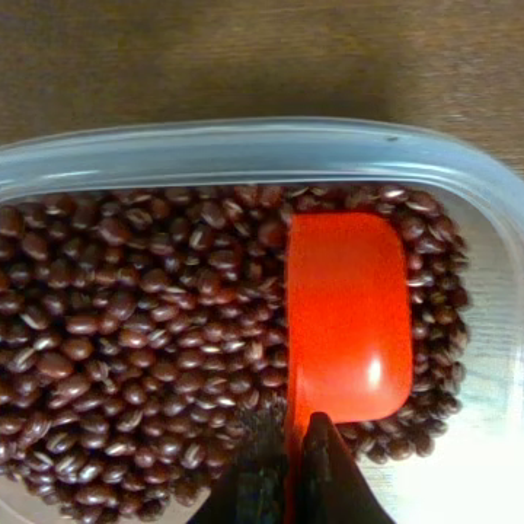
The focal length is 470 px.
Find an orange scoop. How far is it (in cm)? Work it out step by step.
Pixel: (348, 288)
Edges: (349, 213), (349, 421)
Apparent size = 421 - 213 = 208 px
Physical size: about 5.0 cm
Distance = focal length * physical size / apparent size = 470 * 5.0 / 208 = 11.3 cm
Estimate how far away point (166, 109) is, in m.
0.165
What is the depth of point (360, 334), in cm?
10.8
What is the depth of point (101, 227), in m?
0.115
